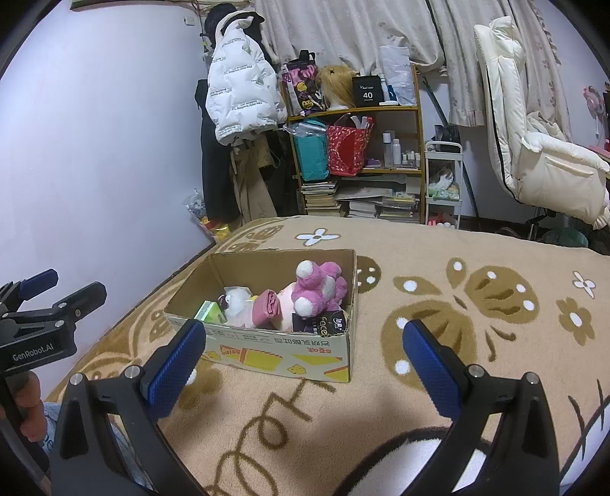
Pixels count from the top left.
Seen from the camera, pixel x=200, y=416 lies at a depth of 23.7 cm.
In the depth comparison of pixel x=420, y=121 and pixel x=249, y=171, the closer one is pixel x=420, y=121.
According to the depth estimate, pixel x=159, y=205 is 111.3 cm from the camera.
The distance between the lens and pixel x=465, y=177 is 111.0 cm.
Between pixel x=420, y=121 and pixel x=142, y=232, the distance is 150.4 cm.
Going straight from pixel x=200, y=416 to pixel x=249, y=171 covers 120.3 cm.
